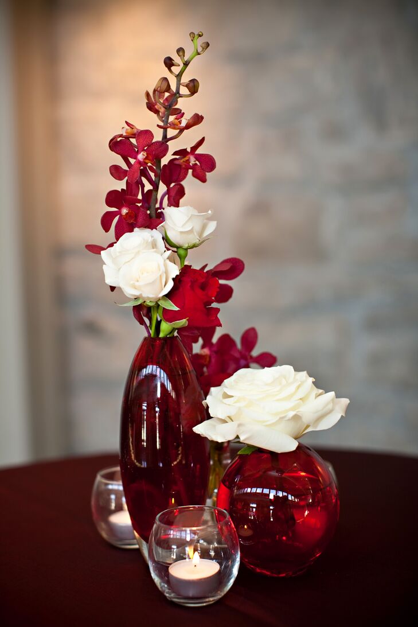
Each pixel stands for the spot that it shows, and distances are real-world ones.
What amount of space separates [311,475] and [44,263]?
1774mm

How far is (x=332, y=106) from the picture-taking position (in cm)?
212

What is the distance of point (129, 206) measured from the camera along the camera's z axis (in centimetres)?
82

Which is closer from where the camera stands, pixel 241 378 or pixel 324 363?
pixel 241 378

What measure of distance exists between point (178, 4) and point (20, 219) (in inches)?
34.4

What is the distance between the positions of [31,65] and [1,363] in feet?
3.30

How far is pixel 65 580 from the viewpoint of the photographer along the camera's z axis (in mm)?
775

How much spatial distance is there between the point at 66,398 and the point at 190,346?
64.9 inches

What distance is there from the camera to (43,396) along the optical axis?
7.89ft

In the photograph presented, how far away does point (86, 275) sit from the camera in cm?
237

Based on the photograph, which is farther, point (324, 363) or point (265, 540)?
point (324, 363)

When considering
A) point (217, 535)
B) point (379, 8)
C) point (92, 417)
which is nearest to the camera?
point (217, 535)

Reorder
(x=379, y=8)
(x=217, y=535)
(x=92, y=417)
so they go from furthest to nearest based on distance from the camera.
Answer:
(x=92, y=417)
(x=379, y=8)
(x=217, y=535)

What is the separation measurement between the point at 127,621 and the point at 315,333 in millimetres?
1614

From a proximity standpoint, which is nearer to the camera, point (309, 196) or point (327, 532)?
point (327, 532)

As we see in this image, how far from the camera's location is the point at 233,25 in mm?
2180

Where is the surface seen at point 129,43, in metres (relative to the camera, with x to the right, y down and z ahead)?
(-0.27, -0.90, 2.27)

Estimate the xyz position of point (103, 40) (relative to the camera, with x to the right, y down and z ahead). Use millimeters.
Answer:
(-358, -926, 2295)

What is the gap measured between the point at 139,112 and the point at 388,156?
32.5 inches

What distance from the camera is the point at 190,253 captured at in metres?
2.28

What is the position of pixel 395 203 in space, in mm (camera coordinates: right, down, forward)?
(579, -339, 2098)

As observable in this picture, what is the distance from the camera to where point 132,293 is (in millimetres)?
766

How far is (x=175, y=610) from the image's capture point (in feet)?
2.30
